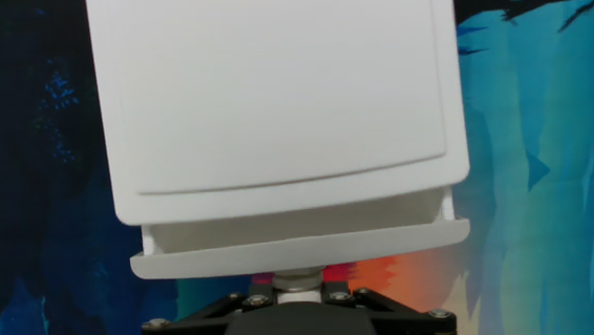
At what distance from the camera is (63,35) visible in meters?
0.42

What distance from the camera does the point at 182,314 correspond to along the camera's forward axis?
431 millimetres

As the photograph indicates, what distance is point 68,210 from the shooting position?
1.400 feet

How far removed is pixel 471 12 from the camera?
1.378ft

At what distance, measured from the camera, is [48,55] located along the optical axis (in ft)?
1.38

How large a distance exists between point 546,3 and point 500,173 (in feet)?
0.51

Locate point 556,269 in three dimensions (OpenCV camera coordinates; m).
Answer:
(0.237, 0.093, 0.432)

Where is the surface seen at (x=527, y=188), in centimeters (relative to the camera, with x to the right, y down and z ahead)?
(20.8, 1.9, 42.7)

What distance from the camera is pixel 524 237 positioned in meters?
0.43

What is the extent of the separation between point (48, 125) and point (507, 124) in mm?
408

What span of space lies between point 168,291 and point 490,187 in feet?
1.00

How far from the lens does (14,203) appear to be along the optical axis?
16.78 inches

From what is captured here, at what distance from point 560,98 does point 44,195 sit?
46.9cm

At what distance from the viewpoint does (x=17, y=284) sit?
0.43 meters
